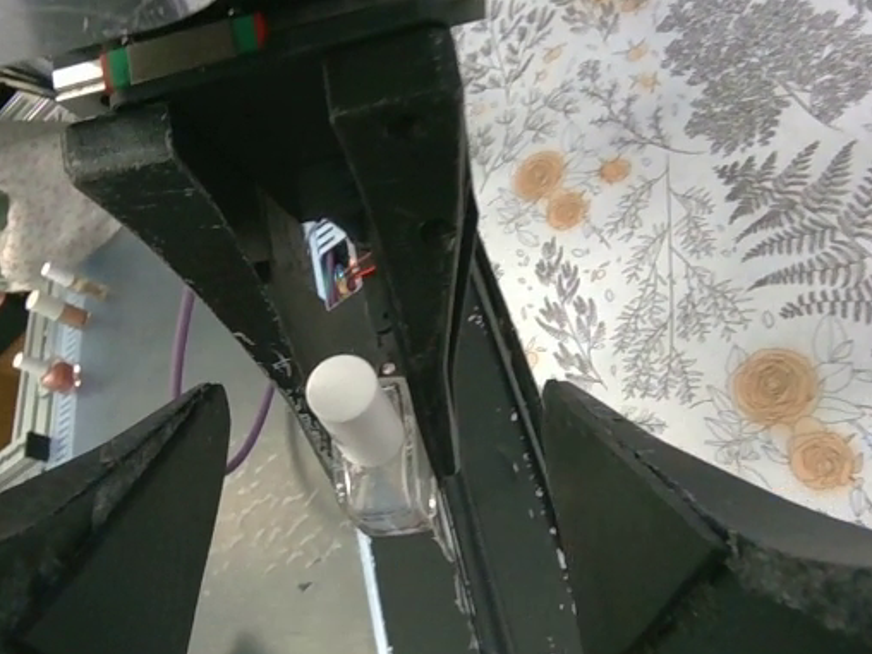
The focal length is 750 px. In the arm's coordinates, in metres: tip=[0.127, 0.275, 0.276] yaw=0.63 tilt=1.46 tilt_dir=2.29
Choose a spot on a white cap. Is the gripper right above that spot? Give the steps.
White cap: pixel (347, 399)
Where the gripper would land: (758, 593)
Error right in the picture ≈ -0.010 m
Error up in the picture ≈ 0.002 m
Picture right, in the arm's axes = (cos(yaw), sin(yaw)) = (cos(0.63), sin(0.63)) = (0.808, 0.589)
Picture up, in the arm's axes = (-sin(yaw), cos(yaw)) = (-0.589, 0.808)
Move = error right · picture right + error up · picture up = -0.010 · (0.808, 0.589) + 0.002 · (-0.589, 0.808) = (-0.009, -0.004) m
Goal = tip + move = (0.127, 0.275) + (-0.009, -0.004) = (0.118, 0.271) m
Distance to move = √((-0.009)² + (-0.004)²) = 0.010 m
Lined up (within 0.02 m)? 0.010 < 0.02, so yes
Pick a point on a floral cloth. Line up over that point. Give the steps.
Floral cloth: pixel (788, 136)
Where the gripper would land: (758, 593)
Error right in the picture ≈ 0.075 m
Error up in the picture ≈ 0.231 m
Picture right, in the arm's axes = (cos(yaw), sin(yaw)) = (cos(0.63), sin(0.63)) = (0.808, 0.589)
Picture up, in the arm's axes = (-sin(yaw), cos(yaw)) = (-0.589, 0.808)
Move = error right · picture right + error up · picture up = 0.075 · (0.808, 0.589) + 0.231 · (-0.589, 0.808) = (-0.075, 0.231) m
Goal = tip + move = (0.127, 0.275) + (-0.075, 0.231) = (0.052, 0.506) m
Distance to move = √((-0.075)² + 0.231²) = 0.243 m
Lined up before moving (within 0.02 m)? 0.243 ≥ 0.02, so no
